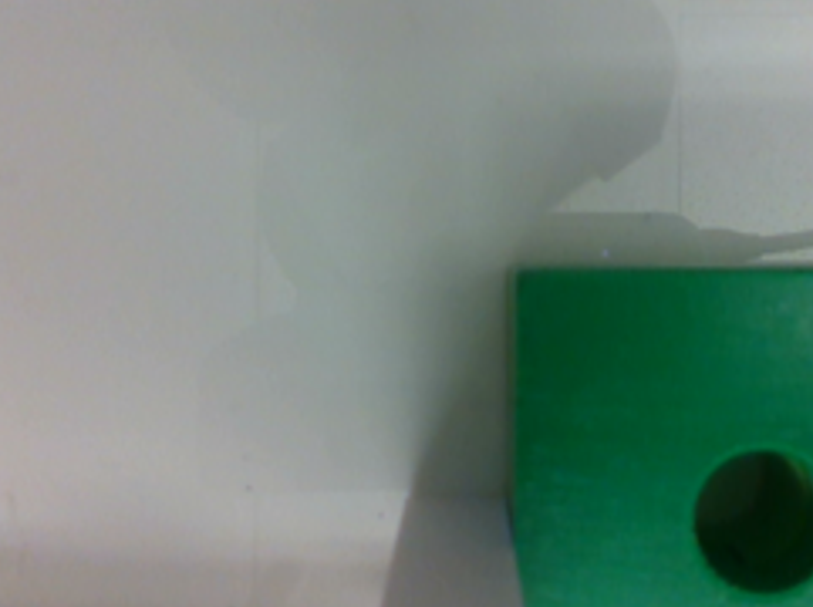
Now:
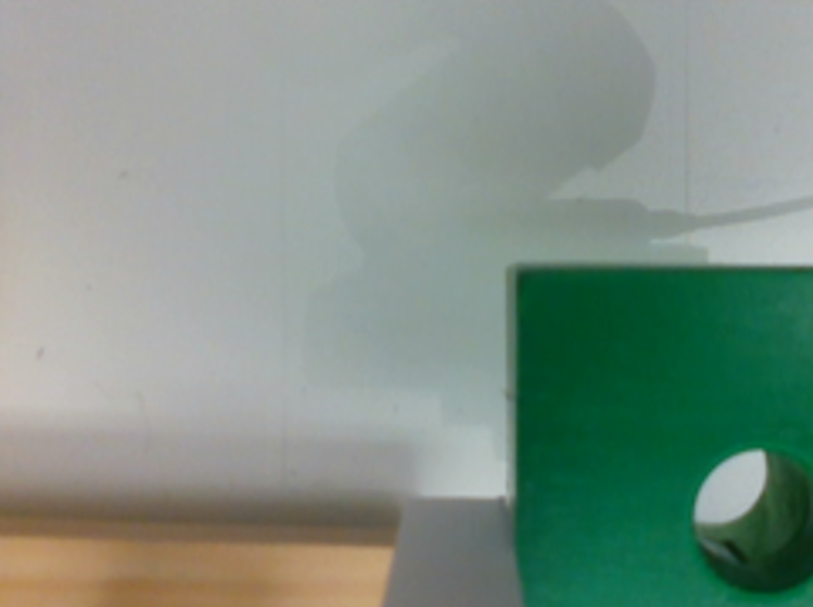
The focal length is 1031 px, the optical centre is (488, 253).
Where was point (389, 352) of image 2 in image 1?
[363, 438]
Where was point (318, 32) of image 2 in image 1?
out of view
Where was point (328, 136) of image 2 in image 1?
[276, 123]
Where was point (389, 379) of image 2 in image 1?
[363, 477]
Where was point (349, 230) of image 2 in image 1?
[305, 260]
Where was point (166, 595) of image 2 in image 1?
out of view
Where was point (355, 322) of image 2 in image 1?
[314, 393]
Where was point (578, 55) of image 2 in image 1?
[639, 8]
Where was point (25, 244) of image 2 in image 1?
out of view
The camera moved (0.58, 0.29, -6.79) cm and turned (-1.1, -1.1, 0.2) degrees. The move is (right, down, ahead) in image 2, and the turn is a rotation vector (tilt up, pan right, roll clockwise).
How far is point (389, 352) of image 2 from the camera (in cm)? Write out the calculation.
In image 1: (363, 438)
Lens distortion: small
Corrected for the turn = (363, 438) rotated by (1.1, 1.1, -0.2) degrees = (384, 418)
Parallax in y = 418 − 352 = 66 px
Pixels from centre = 418 − 253 = 165 px
Depth = (focal length × move down − pixels from centre × move ahead) ÷ parallax = (1031 × 0.29 − 165 × (-6.79)) ÷ 66 = (298.99 − (-1120.35)) ÷ 66 = 1419.34 ÷ 66 = 21.5 cm
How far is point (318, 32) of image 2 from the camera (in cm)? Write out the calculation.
In image 1: out of view, so can't triangulate
Estimated depth ≈ 21.7 cm
